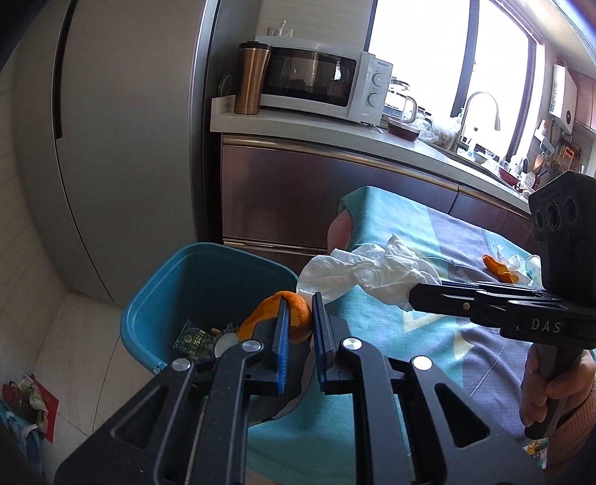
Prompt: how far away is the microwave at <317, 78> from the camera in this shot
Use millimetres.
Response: 572 mm

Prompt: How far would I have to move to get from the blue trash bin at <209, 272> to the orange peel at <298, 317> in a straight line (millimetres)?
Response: 261 mm

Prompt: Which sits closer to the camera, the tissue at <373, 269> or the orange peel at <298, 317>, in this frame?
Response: the orange peel

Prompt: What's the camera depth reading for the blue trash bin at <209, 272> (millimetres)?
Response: 331 mm

